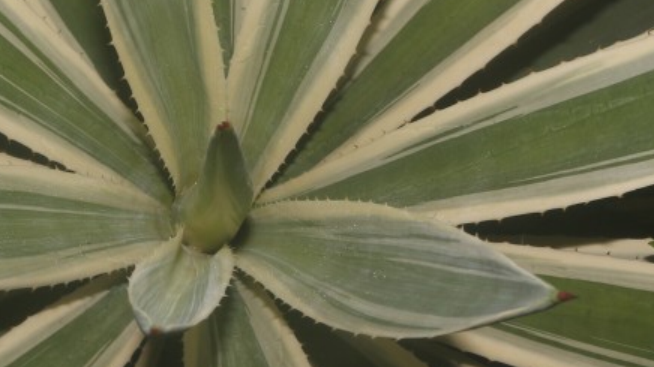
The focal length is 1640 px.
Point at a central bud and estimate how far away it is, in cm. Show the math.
Position in the image: (215, 195)
Endpoints: (203, 250), (233, 128)
Apparent span = √((233 − 203)² + (250 − 128)²) = 126 px
Real span ≈ 5.8 cm
Depth = focal length × real span / apparent span = 1640 × 5.8 / 126 = 75.5 cm
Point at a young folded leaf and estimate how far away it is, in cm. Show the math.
Position in the image: (384, 268)
Endpoints: (240, 243), (554, 300)
Apparent span = √((554 − 240)² + (300 − 243)²) = 319 px
Real span ≈ 13.9 cm
Depth = focal length × real span / apparent span = 1640 × 13.9 / 319 = 71.5 cm
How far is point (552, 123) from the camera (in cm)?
78.0
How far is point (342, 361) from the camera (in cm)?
87.4
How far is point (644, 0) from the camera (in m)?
0.99
